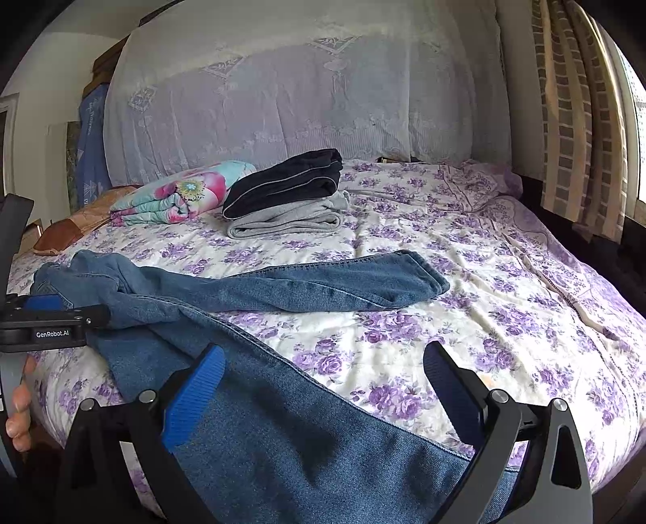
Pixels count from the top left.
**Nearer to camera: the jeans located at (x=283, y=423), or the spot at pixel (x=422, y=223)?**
The closer one is the jeans located at (x=283, y=423).

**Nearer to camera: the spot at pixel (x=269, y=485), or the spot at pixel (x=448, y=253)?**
The closer one is the spot at pixel (x=269, y=485).

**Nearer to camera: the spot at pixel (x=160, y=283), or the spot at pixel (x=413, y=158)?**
The closer one is the spot at pixel (x=160, y=283).

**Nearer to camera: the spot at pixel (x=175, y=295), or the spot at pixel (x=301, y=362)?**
The closer one is the spot at pixel (x=301, y=362).

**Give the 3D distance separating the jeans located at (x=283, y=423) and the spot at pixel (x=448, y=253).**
Just about 39 cm.

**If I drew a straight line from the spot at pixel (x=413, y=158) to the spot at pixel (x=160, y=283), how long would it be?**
Somewhere around 84 cm.

